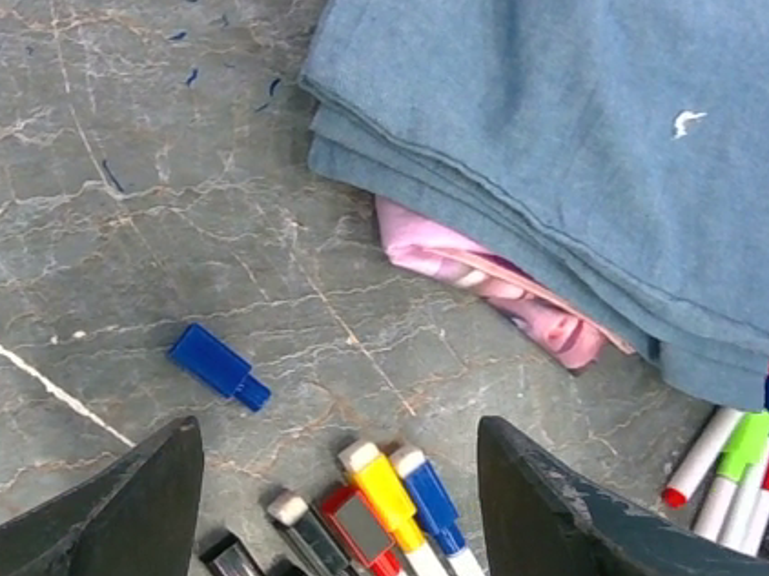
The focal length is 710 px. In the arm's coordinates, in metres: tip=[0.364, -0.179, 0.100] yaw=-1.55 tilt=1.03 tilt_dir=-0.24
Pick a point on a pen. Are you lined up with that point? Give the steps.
Pen: at (290, 514)
Going straight down, the gripper lands at: (234, 425)
Offset right in the image ≈ 0.016 m
Offset up in the image ≈ -0.028 m
Image right, in the arm's axes = (cos(yaw), sin(yaw)) = (cos(-1.55), sin(-1.55)) = (0.021, -1.000)
Image up, in the arm's axes = (-sin(yaw), cos(yaw)) = (1.000, 0.021)
Move = offset right * image right + offset up * image up = 0.016 * (0.021, -1.000) + (-0.028) * (1.000, 0.021) = (-0.028, -0.017) m
Goal = tip + move = (0.364, -0.179) + (-0.028, -0.017) = (0.336, -0.196) m
Length of the move = sqrt((-0.028)^2 + (-0.017)^2) = 0.033 m
Lined up (within 0.02 m)? 0.033 >= 0.02, so no
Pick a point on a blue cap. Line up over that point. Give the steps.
Blue cap: at (197, 350)
Going straight down, the gripper lands at: (234, 425)
Offset right in the image ≈ -0.015 m
Offset up in the image ≈ 0.022 m
Image right, in the arm's axes = (cos(yaw), sin(yaw)) = (cos(-1.55), sin(-1.55)) = (0.021, -1.000)
Image up, in the arm's axes = (-sin(yaw), cos(yaw)) = (1.000, 0.021)
Move = offset right * image right + offset up * image up = -0.015 * (0.021, -1.000) + 0.022 * (1.000, 0.021) = (0.022, 0.015) m
Goal = tip + move = (0.364, -0.179) + (0.022, 0.015) = (0.386, -0.164) m
Length of the move = sqrt(0.022^2 + 0.015^2) = 0.027 m
Lined up to begin with (within 0.02 m)? 0.027 >= 0.02, so no
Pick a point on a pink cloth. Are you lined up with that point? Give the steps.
Pink cloth: at (423, 246)
Going straight down, the gripper lands at: (234, 425)
Offset right in the image ≈ 0.057 m
Offset up in the image ≈ 0.058 m
Image right, in the arm's axes = (cos(yaw), sin(yaw)) = (cos(-1.55), sin(-1.55)) = (0.021, -1.000)
Image up, in the arm's axes = (-sin(yaw), cos(yaw)) = (1.000, 0.021)
Move = offset right * image right + offset up * image up = 0.057 * (0.021, -1.000) + 0.058 * (1.000, 0.021) = (0.059, -0.056) m
Goal = tip + move = (0.364, -0.179) + (0.059, -0.056) = (0.423, -0.235) m
Length of the move = sqrt(0.059^2 + (-0.056)^2) = 0.081 m
Lined up (within 0.02 m)? 0.081 >= 0.02, so no
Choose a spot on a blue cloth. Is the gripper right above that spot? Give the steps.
Blue cloth: at (509, 59)
Going straight down, the gripper lands at: (234, 425)
Offset right in the image ≈ 0.079 m
Offset up in the image ≈ 0.118 m
Image right, in the arm's axes = (cos(yaw), sin(yaw)) = (cos(-1.55), sin(-1.55)) = (0.021, -1.000)
Image up, in the arm's axes = (-sin(yaw), cos(yaw)) = (1.000, 0.021)
Move = offset right * image right + offset up * image up = 0.079 * (0.021, -1.000) + 0.118 * (1.000, 0.021) = (0.120, -0.077) m
Goal = tip + move = (0.364, -0.179) + (0.120, -0.077) = (0.484, -0.256) m
Length of the move = sqrt(0.120^2 + (-0.077)^2) = 0.143 m
Lined up (within 0.02 m)? 0.143 >= 0.02, so no
